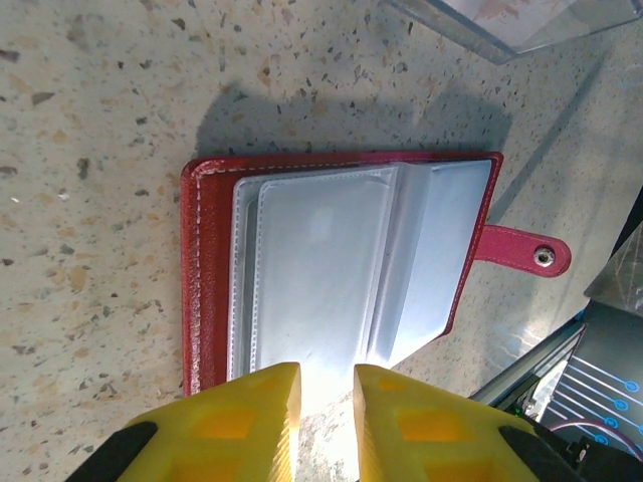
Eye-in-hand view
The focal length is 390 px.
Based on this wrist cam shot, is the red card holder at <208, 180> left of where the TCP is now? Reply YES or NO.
YES
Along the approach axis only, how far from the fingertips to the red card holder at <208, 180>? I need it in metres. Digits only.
0.019
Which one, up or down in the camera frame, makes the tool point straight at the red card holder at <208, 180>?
up
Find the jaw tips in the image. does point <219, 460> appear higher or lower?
lower
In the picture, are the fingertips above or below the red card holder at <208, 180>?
below
